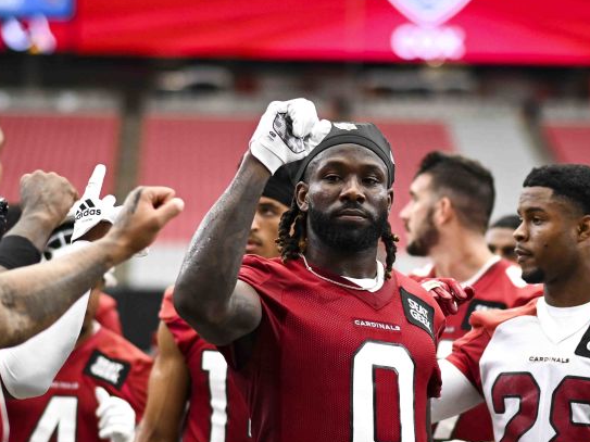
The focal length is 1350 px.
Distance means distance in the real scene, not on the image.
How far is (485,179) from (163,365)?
80.5 inches

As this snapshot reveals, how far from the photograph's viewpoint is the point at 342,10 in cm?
1882

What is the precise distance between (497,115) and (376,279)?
19237mm

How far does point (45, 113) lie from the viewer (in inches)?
870

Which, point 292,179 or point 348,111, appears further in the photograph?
point 348,111

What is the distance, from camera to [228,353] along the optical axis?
10.4ft

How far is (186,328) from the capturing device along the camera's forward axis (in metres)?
4.34

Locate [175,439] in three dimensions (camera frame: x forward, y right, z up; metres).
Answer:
(4.46, -0.39, -0.72)

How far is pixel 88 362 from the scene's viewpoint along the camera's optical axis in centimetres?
535

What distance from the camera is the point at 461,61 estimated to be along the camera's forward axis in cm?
1932

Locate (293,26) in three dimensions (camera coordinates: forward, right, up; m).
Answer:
(19.08, -0.01, 2.74)

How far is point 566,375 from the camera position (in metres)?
3.75

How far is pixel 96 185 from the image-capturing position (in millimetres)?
3251

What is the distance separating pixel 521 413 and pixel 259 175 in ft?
4.19

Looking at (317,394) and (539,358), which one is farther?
(539,358)

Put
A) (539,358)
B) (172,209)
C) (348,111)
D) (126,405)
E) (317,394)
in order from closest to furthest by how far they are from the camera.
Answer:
1. (172,209)
2. (317,394)
3. (539,358)
4. (126,405)
5. (348,111)

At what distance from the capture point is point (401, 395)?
3.22m

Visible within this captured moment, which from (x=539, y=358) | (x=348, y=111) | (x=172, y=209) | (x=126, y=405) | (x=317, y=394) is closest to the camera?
(x=172, y=209)

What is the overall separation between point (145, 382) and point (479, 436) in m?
1.37

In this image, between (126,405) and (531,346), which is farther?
(126,405)

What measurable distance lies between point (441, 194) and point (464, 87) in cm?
1699

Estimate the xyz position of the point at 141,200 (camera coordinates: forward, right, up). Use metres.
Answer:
(2.64, -0.30, 0.04)

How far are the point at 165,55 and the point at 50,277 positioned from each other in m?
17.9
